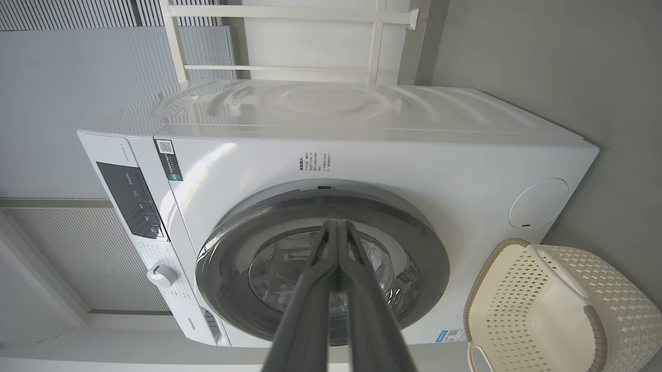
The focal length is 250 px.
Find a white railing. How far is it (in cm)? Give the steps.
Location: (380, 17)
Edge pixels: (168, 41), (381, 41)
Apparent span = 381 - 168 = 213 px
Actual span: about 74.4 cm
Depth = focal length * actual span / apparent span = 250 * 74.4 / 213 = 87.3 cm
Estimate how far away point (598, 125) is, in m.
0.362
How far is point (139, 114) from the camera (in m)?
0.377
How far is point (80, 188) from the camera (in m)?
1.175
